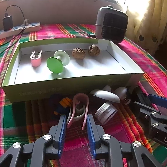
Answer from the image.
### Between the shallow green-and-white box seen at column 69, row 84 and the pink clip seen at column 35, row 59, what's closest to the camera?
the shallow green-and-white box

